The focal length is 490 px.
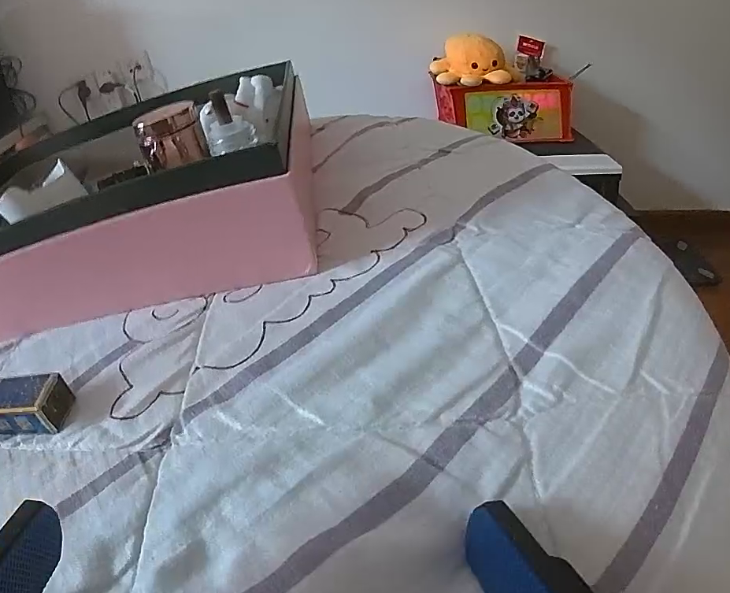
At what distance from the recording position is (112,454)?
0.445ft

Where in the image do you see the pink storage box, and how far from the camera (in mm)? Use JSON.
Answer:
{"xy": [113, 270], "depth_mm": 191}

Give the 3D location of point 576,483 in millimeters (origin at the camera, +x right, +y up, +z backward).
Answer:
(56, -44, -109)

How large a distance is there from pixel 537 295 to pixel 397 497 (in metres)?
0.093

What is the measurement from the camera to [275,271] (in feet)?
0.659

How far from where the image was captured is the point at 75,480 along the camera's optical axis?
0.127 m

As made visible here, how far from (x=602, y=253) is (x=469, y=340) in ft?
0.265

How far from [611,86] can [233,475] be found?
153.6cm

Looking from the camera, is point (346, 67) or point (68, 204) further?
point (346, 67)

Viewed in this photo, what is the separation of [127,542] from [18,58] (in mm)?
1501

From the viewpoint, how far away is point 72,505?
119mm

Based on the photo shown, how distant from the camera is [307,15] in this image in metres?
1.102

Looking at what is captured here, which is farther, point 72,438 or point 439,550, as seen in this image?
point 72,438

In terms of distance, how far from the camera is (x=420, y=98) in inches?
49.47

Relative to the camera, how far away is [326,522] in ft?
0.358

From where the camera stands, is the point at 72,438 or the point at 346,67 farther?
the point at 346,67

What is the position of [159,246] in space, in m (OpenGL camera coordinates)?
(-0.083, 0.023, -0.188)

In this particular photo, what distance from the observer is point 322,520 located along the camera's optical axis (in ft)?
0.361
